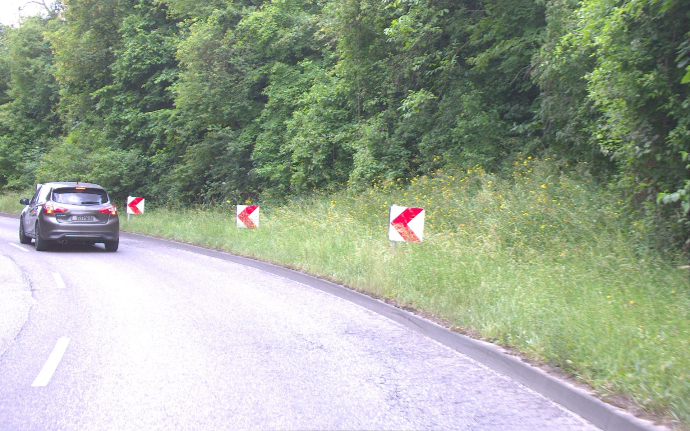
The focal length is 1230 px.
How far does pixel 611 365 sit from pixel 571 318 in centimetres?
51

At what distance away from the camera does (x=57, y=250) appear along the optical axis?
87.8 ft

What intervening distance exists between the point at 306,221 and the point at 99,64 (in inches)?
838

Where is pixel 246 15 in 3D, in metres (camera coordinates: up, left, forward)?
(5.41, 2.67, 34.23)

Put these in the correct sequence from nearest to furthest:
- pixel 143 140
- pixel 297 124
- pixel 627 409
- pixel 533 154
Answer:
pixel 627 409 < pixel 533 154 < pixel 297 124 < pixel 143 140

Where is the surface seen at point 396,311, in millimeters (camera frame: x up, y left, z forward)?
(-1192, -642, 14648)

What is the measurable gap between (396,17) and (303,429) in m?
17.6

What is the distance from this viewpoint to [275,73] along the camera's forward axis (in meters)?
32.4

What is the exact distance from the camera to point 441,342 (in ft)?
41.1

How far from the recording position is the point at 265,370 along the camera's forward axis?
415 inches

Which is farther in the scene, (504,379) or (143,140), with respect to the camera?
(143,140)

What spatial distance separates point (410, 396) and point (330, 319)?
538 cm

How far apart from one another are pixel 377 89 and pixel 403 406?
19.6m

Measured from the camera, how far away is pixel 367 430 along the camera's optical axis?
8.05 m

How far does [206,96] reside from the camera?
34995 millimetres

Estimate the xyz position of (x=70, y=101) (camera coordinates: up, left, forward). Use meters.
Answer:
(4.79, 12.01, 54.25)

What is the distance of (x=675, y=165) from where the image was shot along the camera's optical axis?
14.3 metres

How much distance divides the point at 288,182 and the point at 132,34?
13546 mm

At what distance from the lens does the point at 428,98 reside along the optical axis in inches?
903

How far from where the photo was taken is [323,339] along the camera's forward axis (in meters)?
12.7

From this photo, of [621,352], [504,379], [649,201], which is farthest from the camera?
[649,201]

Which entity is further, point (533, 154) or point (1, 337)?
point (533, 154)

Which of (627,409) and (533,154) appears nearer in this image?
(627,409)
